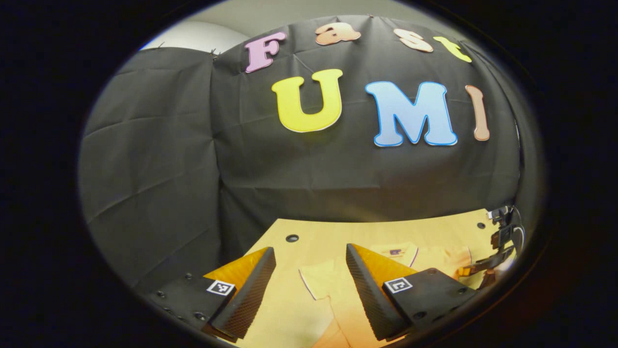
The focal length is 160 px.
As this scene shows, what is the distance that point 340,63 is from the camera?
0.640 metres

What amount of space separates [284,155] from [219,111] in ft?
2.091

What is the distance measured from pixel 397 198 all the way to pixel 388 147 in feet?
0.841

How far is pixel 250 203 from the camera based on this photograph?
0.873 metres

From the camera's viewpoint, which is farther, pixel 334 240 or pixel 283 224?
pixel 283 224

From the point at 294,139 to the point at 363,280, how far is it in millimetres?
731

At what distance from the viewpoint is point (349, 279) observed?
35.6cm

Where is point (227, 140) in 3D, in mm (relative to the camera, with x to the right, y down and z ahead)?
(-519, -246, 881)

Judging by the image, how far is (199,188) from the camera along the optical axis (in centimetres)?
78.0

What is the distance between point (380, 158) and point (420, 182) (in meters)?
0.221

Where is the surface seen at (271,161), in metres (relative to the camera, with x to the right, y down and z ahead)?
(-0.196, -0.073, 0.801)

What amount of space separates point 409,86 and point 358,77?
26.2 centimetres

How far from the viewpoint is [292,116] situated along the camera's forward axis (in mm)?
743

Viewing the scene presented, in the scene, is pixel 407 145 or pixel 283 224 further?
pixel 283 224

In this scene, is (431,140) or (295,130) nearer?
(431,140)

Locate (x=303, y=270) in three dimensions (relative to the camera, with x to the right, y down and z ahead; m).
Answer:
(-0.018, 0.359, 0.421)

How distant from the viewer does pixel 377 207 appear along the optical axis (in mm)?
636

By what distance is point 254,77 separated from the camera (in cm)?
80.8

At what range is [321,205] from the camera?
729 mm

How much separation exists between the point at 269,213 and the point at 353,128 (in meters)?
0.673

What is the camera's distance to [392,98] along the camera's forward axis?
55.6 cm
